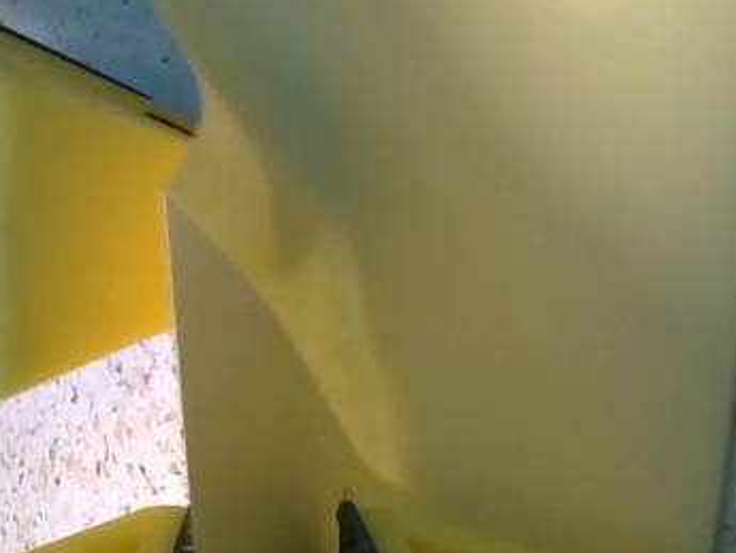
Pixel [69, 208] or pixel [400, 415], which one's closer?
pixel [69, 208]
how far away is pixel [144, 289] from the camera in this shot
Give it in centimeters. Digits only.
9.0
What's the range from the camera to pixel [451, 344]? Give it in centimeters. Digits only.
10.9
